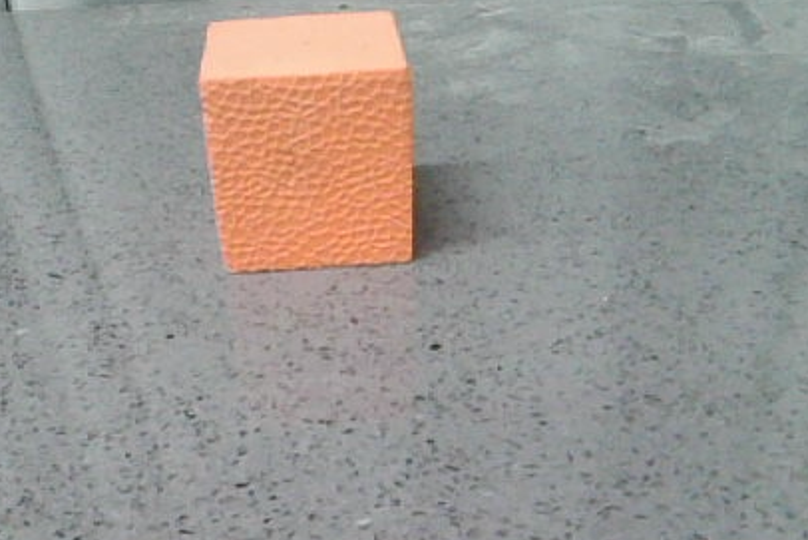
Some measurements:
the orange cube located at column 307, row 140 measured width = 6.0 centimeters.
